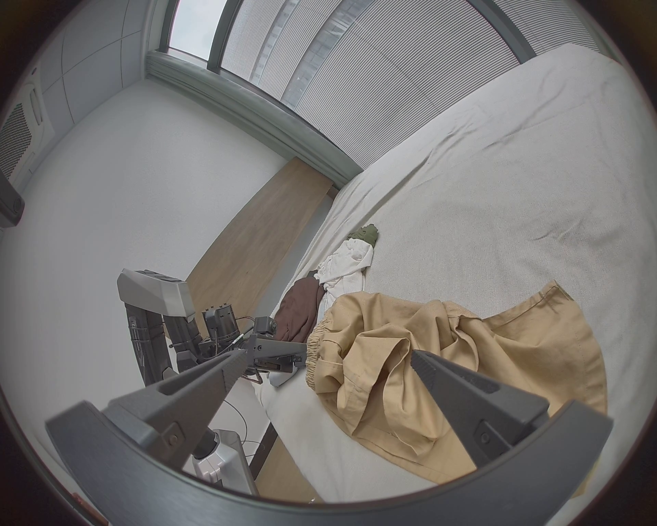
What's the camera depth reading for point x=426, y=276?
29.0 centimetres

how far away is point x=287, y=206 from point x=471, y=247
109.5 centimetres

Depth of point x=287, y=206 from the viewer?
114.5 centimetres

